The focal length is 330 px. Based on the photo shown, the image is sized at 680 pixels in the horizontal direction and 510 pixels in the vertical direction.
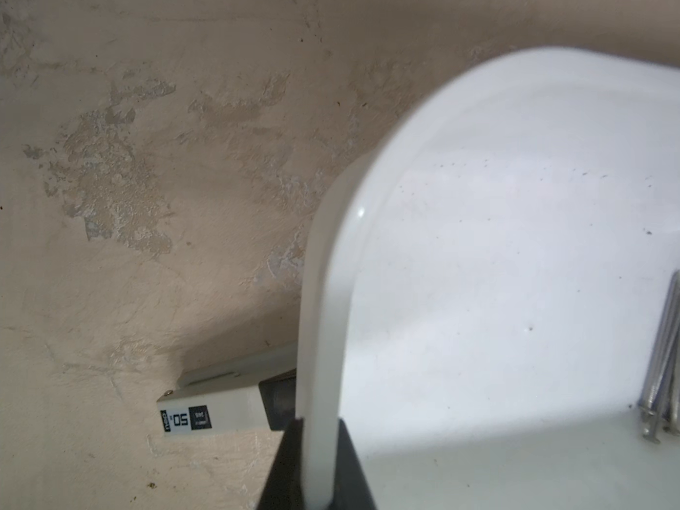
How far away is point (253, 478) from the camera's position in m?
0.23

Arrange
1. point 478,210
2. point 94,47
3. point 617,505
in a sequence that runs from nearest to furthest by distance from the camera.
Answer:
point 478,210, point 617,505, point 94,47

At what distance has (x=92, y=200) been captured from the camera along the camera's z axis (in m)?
0.24

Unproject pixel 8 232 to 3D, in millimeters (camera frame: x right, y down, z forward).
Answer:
(-270, -17, 250)

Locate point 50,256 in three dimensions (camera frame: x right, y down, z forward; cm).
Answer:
(-22.9, 0.1, 24.6)

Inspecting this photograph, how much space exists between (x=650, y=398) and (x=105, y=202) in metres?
0.37

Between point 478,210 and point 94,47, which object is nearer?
point 478,210

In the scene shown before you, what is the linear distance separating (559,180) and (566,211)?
0.01m

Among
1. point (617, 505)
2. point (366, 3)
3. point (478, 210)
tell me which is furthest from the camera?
point (366, 3)

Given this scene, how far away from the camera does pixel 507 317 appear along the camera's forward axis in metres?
0.16

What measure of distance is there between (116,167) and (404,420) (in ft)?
0.82

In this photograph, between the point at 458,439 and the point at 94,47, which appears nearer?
the point at 458,439

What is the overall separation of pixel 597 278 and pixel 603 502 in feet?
0.32

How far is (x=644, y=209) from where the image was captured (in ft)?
0.56

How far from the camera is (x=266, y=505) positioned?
63 millimetres

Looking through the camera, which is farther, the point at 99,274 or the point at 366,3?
the point at 99,274

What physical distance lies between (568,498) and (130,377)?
278 millimetres

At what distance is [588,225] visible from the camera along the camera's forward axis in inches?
6.34

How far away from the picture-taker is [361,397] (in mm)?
140

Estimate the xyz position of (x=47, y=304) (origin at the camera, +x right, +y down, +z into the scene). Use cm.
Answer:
(-23.3, 3.7, 24.8)

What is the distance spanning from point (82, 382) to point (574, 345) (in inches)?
13.04

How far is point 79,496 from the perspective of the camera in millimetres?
251

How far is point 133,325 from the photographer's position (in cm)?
23.9
